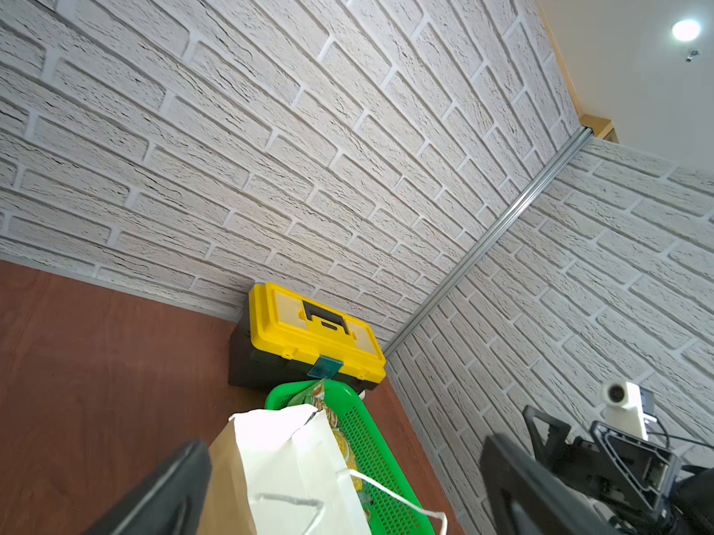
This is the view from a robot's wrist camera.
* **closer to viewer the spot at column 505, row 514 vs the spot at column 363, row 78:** spot at column 505, row 514
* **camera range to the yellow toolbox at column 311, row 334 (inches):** 24
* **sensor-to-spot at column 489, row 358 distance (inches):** 34
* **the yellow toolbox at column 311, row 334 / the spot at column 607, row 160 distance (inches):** 36
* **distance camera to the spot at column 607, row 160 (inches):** 33
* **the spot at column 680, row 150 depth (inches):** 28
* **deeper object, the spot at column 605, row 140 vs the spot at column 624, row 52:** spot at column 605, row 140
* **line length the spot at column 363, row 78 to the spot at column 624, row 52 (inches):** 21
